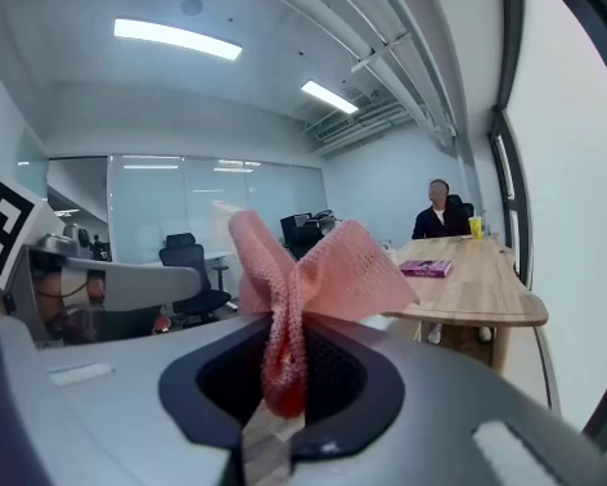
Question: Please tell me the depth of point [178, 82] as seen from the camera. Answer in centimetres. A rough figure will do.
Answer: approx. 199 cm

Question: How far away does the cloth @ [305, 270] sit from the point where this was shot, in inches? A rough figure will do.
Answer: approx. 5 in

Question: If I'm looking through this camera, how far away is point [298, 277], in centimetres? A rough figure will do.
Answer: approx. 11 cm

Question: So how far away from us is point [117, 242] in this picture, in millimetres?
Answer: approx. 1904 mm

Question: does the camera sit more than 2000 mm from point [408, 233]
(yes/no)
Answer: yes

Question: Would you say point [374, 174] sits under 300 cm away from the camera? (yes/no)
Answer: no

